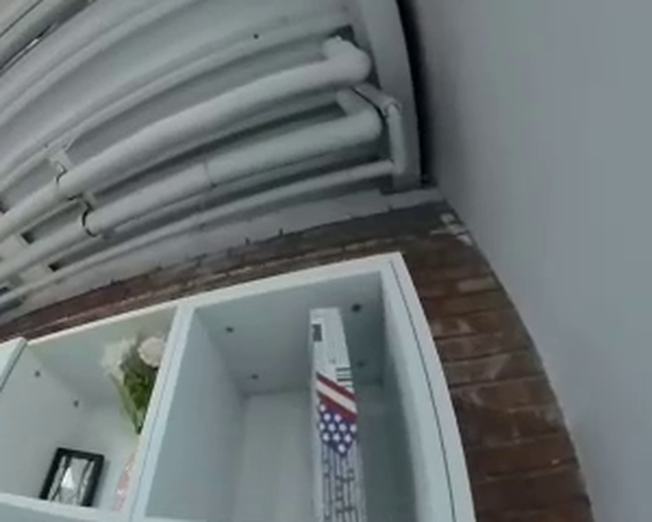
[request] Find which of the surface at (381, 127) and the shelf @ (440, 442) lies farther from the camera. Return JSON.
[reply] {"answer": "surface at (381, 127)"}
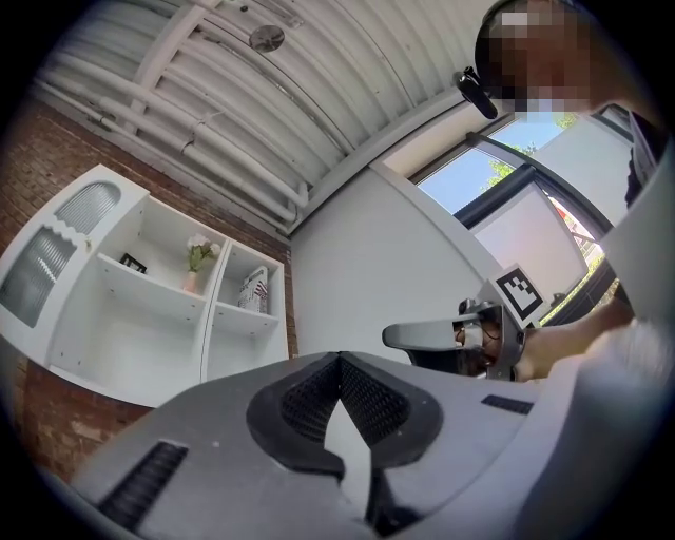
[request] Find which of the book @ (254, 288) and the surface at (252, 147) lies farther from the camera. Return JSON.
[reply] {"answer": "surface at (252, 147)"}
